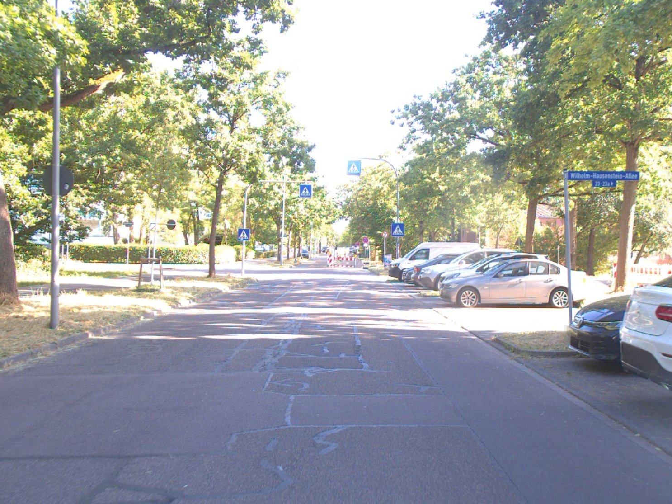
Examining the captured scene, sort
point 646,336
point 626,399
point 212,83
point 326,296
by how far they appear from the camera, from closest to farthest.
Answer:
point 646,336, point 626,399, point 212,83, point 326,296

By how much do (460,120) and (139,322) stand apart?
21106 mm

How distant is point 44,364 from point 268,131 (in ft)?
87.3

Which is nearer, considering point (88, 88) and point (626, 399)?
point (626, 399)

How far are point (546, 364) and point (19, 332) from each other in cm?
875

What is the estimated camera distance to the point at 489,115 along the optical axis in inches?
1260

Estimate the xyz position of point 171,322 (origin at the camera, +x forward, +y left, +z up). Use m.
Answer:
(16.42, 3.66, -1.49)

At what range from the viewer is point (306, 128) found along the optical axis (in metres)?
37.2

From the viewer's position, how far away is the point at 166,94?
114 feet

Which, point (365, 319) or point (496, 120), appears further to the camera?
point (496, 120)

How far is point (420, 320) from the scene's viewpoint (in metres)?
16.9

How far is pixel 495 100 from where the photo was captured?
3437cm

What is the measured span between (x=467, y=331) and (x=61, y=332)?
7839 millimetres

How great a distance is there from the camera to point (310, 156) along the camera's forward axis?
3793 cm

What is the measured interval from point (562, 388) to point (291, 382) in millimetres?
3274

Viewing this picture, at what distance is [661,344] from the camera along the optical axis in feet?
21.8

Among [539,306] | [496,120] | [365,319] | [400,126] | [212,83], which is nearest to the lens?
[365,319]

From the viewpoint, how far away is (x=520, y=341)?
12279 millimetres

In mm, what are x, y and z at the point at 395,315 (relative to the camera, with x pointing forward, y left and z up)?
(18261, -1503, -1514)

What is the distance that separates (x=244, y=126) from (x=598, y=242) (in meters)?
40.5

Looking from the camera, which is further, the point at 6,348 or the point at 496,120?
the point at 496,120

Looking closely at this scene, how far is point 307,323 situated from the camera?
16.0m

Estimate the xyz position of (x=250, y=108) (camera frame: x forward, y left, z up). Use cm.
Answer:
(3372, 392, 628)
